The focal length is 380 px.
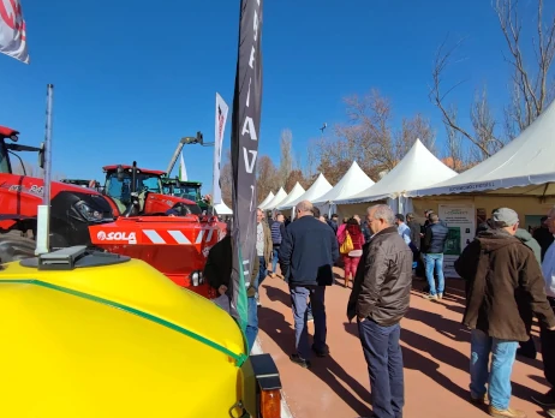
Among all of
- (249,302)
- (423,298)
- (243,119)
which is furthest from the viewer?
(423,298)

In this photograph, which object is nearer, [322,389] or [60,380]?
[60,380]

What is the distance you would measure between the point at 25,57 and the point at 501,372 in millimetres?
6201

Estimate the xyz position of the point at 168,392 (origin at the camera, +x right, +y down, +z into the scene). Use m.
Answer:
(-0.31, 0.51, 1.05)

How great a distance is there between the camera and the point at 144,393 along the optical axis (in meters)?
1.01

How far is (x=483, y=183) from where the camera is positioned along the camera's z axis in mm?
7716

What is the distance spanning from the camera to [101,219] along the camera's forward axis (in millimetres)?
5771

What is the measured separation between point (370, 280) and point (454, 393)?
1.73 m

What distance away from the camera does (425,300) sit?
7.82 m

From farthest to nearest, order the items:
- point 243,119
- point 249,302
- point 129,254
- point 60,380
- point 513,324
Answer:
point 129,254 > point 249,302 > point 513,324 > point 243,119 > point 60,380

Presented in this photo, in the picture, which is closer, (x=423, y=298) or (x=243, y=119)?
(x=243, y=119)

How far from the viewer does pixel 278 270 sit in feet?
40.7

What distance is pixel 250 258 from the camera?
289 centimetres

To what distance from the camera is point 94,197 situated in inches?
245

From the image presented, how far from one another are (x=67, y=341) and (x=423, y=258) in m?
8.27

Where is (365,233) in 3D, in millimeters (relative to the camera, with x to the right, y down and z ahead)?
(2799, 791, 12201)

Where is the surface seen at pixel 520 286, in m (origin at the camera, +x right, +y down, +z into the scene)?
(2.03, 0.65, 3.26)

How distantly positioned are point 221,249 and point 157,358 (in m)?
2.60

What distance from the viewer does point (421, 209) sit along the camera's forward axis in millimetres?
11227

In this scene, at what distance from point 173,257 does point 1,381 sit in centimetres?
397

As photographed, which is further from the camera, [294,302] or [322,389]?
[294,302]

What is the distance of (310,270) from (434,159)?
9226 millimetres

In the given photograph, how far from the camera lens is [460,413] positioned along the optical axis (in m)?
3.42
